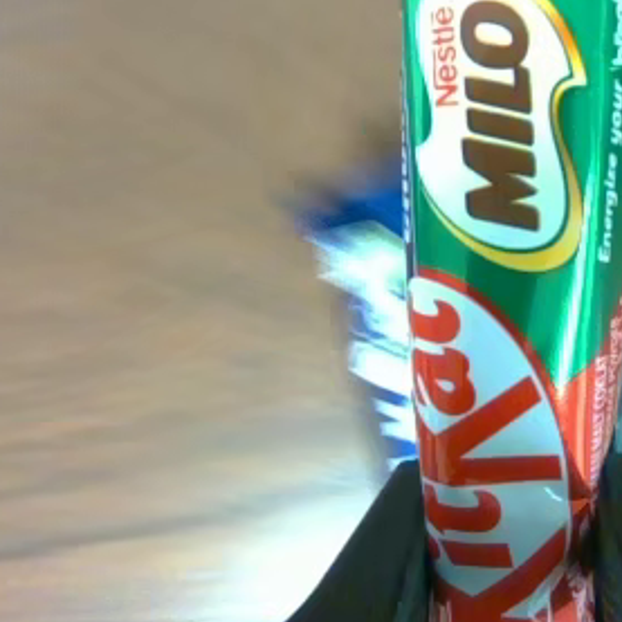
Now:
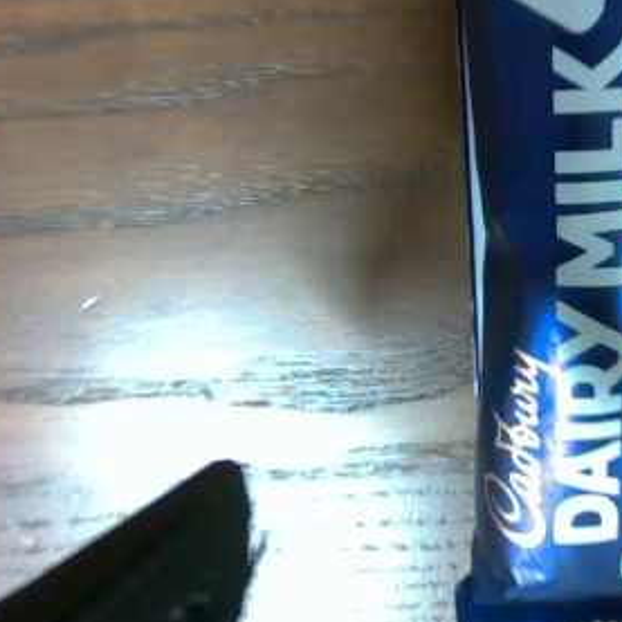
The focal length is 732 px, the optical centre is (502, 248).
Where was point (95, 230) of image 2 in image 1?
[174, 524]
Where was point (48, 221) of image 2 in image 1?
[148, 521]
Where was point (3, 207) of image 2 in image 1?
[124, 515]
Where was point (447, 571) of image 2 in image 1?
out of view
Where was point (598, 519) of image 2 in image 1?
out of view
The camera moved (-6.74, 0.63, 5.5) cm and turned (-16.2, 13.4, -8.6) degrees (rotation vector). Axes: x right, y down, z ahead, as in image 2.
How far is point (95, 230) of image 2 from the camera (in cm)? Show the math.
Match in image 1: (174, 524)
Lens distortion: small
With the camera's turn undone = (174, 524) rotated by (16.2, -13.4, 8.6) degrees = (-60, 259)
Shift in x = -60 - 95 = -155 px
Pixels from centre = -60 - 502 = -562 px
Depth = (focal length * move right - pixels from centre * move ahead) / shift = (732 * (-6.74) - (-562) * 5.5) / (-155) = (-4933.68 - (-3091)) / (-155) = -1842.68 / (-155) = 11.9 cm
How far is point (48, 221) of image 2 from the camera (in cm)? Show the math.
Match in image 1: (148, 521)
Lens distortion: small
With the camera's turn undone = (148, 521) rotated by (16.2, -13.4, 8.6) degrees = (-93, 253)
Shift in x = -93 - 48 = -141 px
Pixels from centre = -93 - 502 = -595 px
Depth = (focal length * move right - pixels from centre * move ahead) / shift = (732 * (-6.74) - (-595) * 5.5) / (-141) = (-4933.68 - (-3272.5)) / (-141) = -1661.18 / (-141) = 11.8 cm
